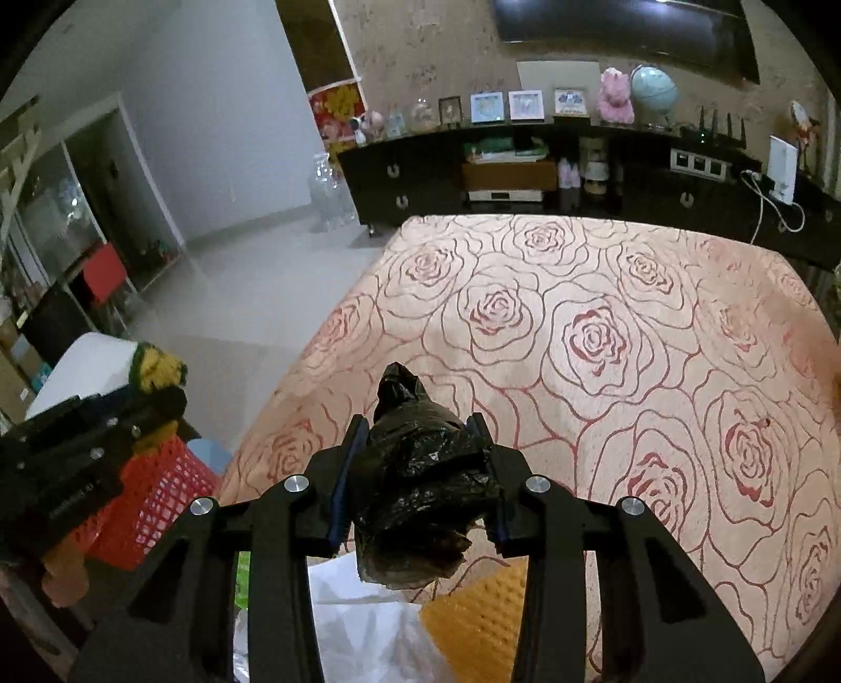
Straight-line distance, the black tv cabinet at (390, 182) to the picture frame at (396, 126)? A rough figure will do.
249 millimeters.
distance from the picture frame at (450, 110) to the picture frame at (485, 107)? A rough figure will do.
135 millimeters.
